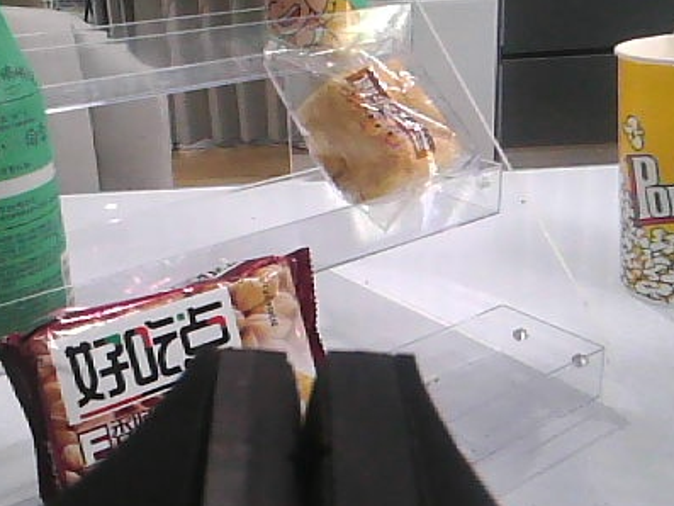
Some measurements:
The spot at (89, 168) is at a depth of 1.607 m.
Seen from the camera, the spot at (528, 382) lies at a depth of 0.520 m.
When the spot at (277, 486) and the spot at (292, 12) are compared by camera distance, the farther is the spot at (292, 12).
